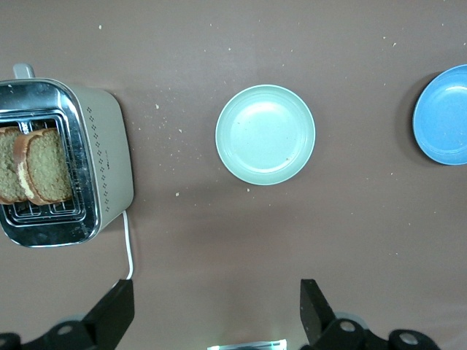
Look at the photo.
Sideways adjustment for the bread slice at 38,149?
left by 25.8 cm
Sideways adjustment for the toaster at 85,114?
left by 21.1 cm
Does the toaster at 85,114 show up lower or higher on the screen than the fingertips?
higher
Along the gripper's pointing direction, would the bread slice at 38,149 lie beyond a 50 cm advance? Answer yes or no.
no
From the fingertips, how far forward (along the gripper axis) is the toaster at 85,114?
25.9 cm
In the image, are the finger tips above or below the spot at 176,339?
above
